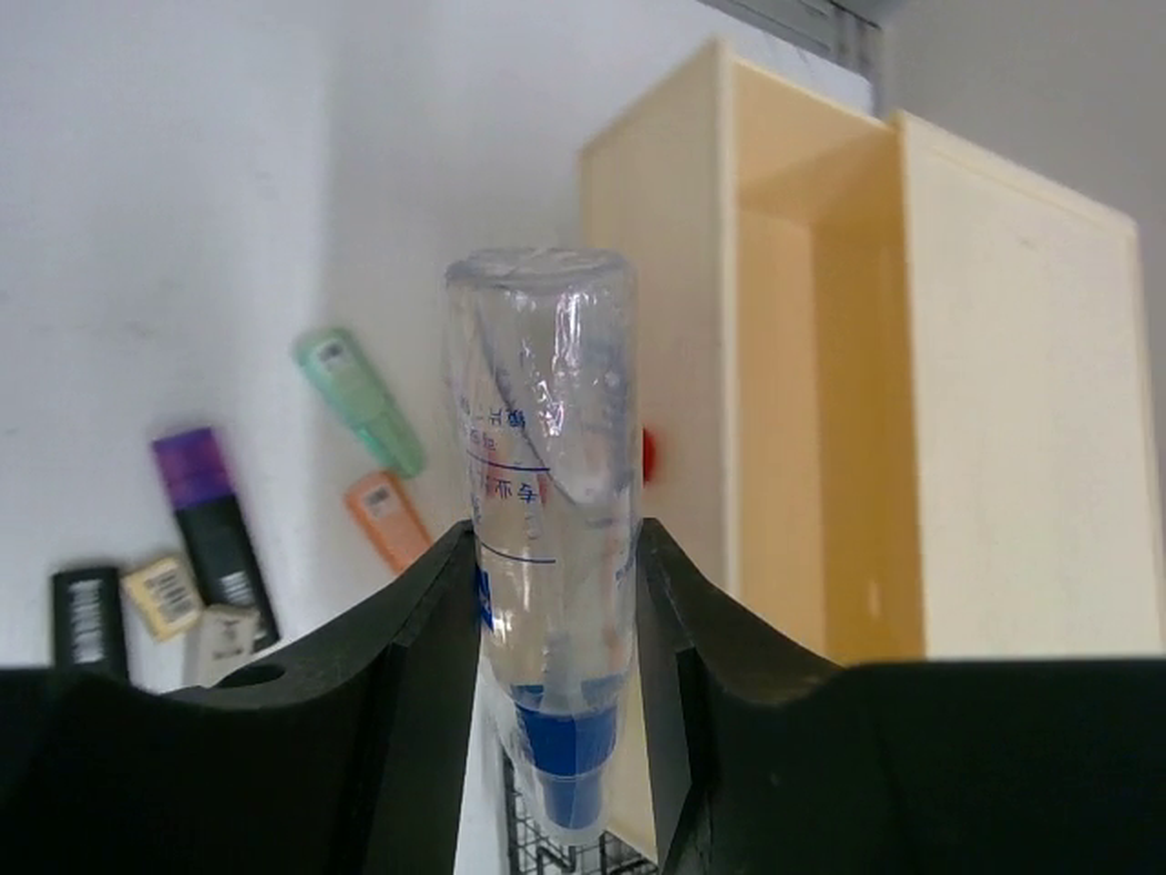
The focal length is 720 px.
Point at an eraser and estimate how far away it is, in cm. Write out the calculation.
Pixel: (164, 593)
Opposite edges: (149, 565), (181, 631)
Apparent size = sqrt((181 - 149)^2 + (631 - 565)^2) = 73 px
Real size: about 3.1 cm
Depth = focal length * real size / apparent size = 720 * 3.1 / 73 = 30.6 cm
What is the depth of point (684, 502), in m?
0.196
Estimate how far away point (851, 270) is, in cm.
29.8
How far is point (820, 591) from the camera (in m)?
0.289
